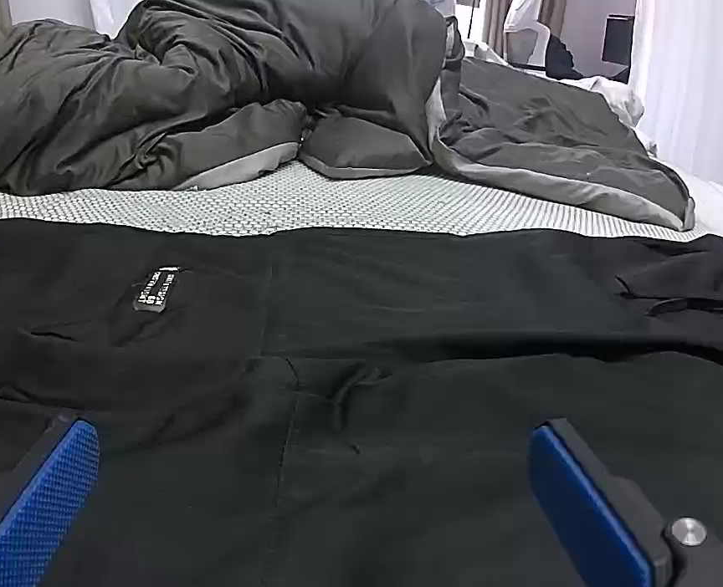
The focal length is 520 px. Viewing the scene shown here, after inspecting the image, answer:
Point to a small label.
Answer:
[157,292]

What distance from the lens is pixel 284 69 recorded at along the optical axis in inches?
34.64

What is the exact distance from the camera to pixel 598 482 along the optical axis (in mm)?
97

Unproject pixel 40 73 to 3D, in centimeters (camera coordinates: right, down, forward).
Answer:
(-51.8, -36.1, 67.2)

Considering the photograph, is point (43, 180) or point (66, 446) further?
point (43, 180)

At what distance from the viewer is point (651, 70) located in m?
2.204

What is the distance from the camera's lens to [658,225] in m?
0.690

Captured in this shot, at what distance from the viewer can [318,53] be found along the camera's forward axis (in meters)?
0.900

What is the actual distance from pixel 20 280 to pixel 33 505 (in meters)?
0.358

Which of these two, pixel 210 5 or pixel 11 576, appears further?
pixel 210 5

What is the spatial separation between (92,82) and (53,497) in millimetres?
789

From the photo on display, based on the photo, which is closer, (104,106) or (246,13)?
(104,106)

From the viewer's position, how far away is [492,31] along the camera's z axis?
4032 mm

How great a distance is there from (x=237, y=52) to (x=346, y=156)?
298 millimetres

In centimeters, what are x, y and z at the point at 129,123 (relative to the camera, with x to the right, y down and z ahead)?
(-35.9, -26.6, 72.0)

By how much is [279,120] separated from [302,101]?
99 mm

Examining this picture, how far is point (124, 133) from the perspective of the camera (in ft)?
2.359

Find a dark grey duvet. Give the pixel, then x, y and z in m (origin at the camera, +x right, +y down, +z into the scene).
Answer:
(192, 97), at (-0.273, -0.321, 0.771)

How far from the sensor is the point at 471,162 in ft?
2.713
